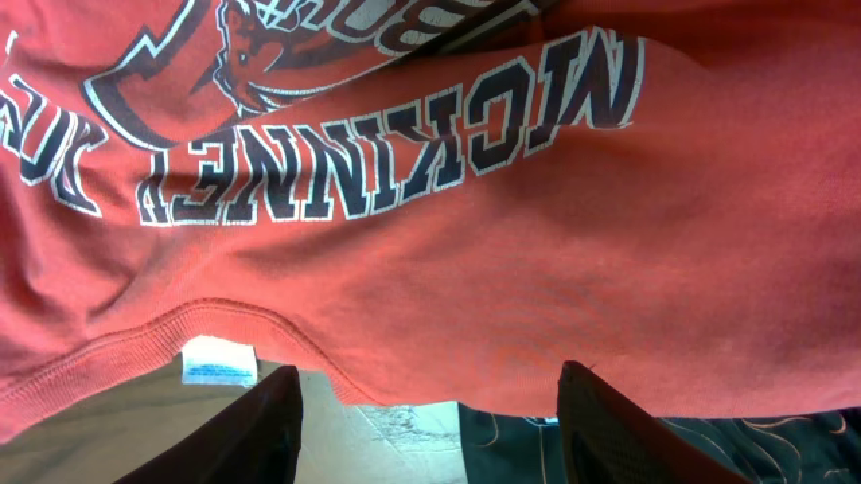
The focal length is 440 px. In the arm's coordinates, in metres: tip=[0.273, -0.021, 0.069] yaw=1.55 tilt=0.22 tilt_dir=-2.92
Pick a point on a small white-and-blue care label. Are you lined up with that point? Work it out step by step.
Small white-and-blue care label: at (219, 360)
Going straight down, the gripper lands at: (438, 287)
Offset right in the picture ≈ -0.096 m
Offset up in the picture ≈ -0.039 m
Picture right, in the arm's axes = (cos(yaw), sin(yaw)) = (cos(1.55), sin(1.55)) = (0.021, 1.000)
Picture up, in the arm's axes = (-sin(yaw), cos(yaw)) = (-1.000, 0.021)
Move = offset right × picture right + offset up × picture up = -0.096 × (0.021, 1.000) + (-0.039) × (-1.000, 0.021) = (0.037, -0.097) m
Target = tip + move = (0.273, -0.021) + (0.037, -0.097) = (0.310, -0.118) m
Length of the move = √(0.037² + (-0.097)²) = 0.104 m
Lined up (within 0.02 m)? 0.104 ≥ 0.02, so no
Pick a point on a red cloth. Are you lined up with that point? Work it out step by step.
Red cloth: at (641, 253)
Going straight down, the gripper lands at: (438, 287)
Offset right in the picture ≈ 0.076 m
Offset up in the picture ≈ 0.016 m
Picture right, in the arm's axes = (cos(yaw), sin(yaw)) = (cos(1.55), sin(1.55)) = (0.021, 1.000)
Picture up, in the arm's axes = (-sin(yaw), cos(yaw)) = (-1.000, 0.021)
Move = offset right × picture right + offset up × picture up = 0.076 × (0.021, 1.000) + 0.016 × (-1.000, 0.021) = (-0.014, 0.076) m
Target = tip + move = (0.273, -0.021) + (-0.014, 0.076) = (0.259, 0.055) m
Length of the move = √((-0.014)² + 0.076²) = 0.077 m
Lined up (within 0.02 m)? 0.077 ≥ 0.02, so no
